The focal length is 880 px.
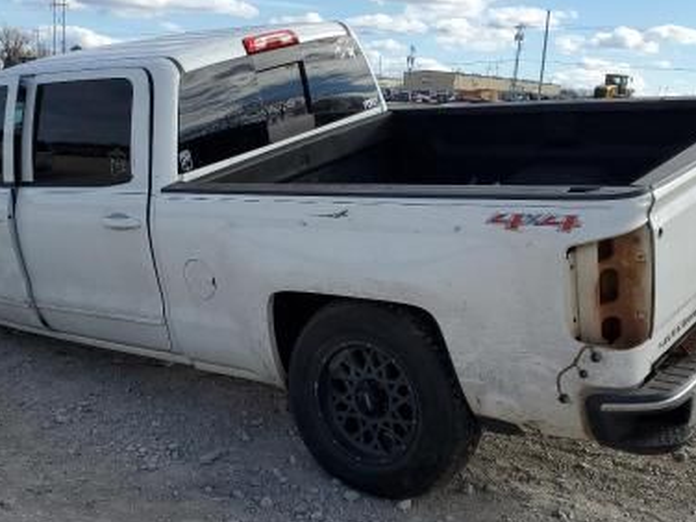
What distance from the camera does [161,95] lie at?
4002mm

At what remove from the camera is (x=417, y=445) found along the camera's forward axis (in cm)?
335

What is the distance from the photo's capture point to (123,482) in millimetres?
3783

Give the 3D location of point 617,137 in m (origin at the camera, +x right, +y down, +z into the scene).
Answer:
(1.46, -0.67, 4.84)

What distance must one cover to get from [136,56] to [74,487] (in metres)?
2.05

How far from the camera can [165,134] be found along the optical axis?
13.1 ft

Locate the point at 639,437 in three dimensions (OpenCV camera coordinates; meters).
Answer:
(0.94, 0.57, 2.87)

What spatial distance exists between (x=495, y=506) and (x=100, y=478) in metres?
1.69

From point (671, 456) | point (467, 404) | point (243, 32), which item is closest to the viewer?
point (467, 404)

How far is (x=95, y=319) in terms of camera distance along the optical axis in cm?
446

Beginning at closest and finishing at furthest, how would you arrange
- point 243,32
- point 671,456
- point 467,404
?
point 467,404, point 671,456, point 243,32

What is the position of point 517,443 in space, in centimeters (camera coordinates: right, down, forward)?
(78, 84, 407)

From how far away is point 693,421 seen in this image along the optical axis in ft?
9.77

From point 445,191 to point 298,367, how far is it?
104 cm

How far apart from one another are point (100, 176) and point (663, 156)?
2.90m

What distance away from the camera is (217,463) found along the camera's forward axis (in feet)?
13.0

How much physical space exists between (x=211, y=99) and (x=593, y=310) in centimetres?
225

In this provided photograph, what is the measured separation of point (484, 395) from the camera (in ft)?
10.2

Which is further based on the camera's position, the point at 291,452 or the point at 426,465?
the point at 291,452

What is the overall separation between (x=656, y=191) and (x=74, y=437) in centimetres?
291

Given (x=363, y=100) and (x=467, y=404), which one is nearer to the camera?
(x=467, y=404)

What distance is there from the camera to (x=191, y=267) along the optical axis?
151 inches

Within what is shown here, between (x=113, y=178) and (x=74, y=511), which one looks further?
(x=113, y=178)
